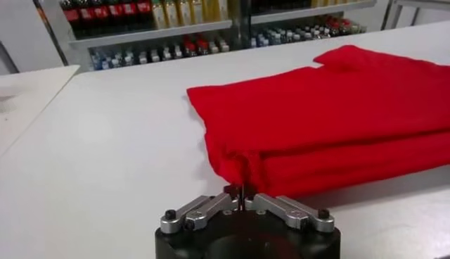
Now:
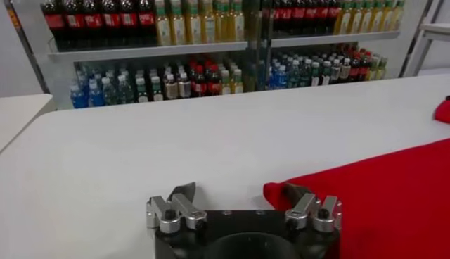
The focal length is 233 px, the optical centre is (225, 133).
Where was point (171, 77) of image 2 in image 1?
[168, 55]
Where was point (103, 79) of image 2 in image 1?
[113, 61]
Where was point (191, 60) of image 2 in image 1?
[186, 40]
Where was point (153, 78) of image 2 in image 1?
[154, 57]
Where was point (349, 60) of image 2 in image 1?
[328, 30]
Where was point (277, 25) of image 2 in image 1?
[256, 2]
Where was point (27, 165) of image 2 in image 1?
[73, 95]
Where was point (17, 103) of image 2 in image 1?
[59, 71]
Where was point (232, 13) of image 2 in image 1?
out of view
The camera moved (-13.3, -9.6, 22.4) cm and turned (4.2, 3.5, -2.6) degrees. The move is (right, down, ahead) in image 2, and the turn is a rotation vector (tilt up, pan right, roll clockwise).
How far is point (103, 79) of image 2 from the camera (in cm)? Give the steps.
Same point in image 1: (113, 61)
Lens distortion: small
Without the rotation = (113, 61) rotated by (-4.2, -3.5, 2.6) degrees = (101, 72)
Parallax in y = 72 - 79 = -7 px, too small to triangulate
Estimated depth: about 107.8 cm
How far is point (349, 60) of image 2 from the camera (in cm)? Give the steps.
Same point in image 1: (328, 30)
Lens distortion: small
Without the rotation = (328, 30) rotated by (-4.2, -3.5, 2.6) degrees = (313, 56)
Parallax in x = 313 - 349 = -36 px
Pixels from centre = 313 - 225 = 88 px
Depth = (focal length * move right - pixels from centre * move ahead) / parallax = (233 * (-13.3) - 88 * 22.4) / (-36) = (-3098.9 - 1971.2) / (-36) = -5070.1 / (-36) = 140.8 cm
